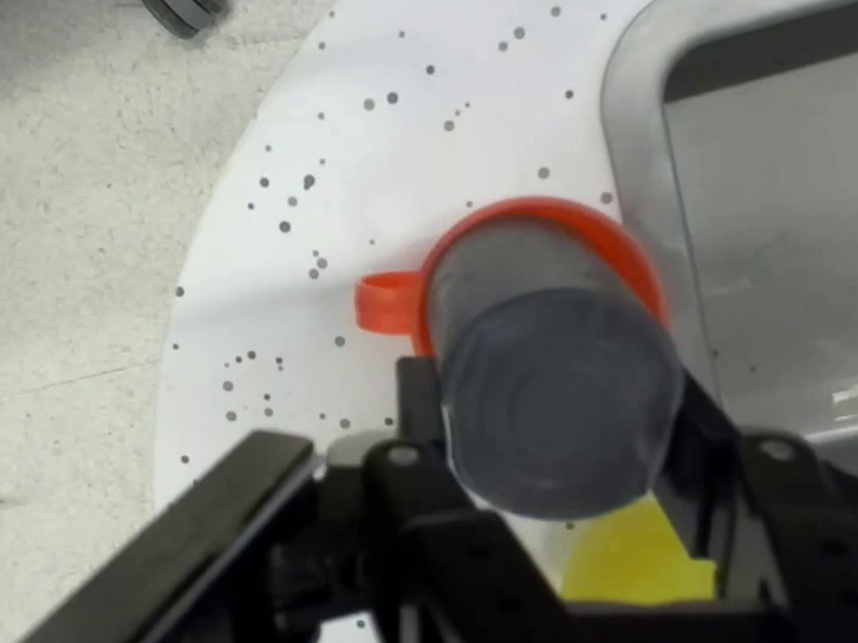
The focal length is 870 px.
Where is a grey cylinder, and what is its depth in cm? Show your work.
Position in the image: (561, 377)
Edges: (442, 385), (673, 346)
Size in the image = sqrt((673 - 442)**2 + (385 - 346)**2) = 234 px
Real size ~ 4.0 cm
Depth = focal length * real size / size in the image = 870 * 4.0 / 234 = 14.9 cm
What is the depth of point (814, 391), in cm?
29.8
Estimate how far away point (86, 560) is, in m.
0.95
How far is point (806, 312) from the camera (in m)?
0.29
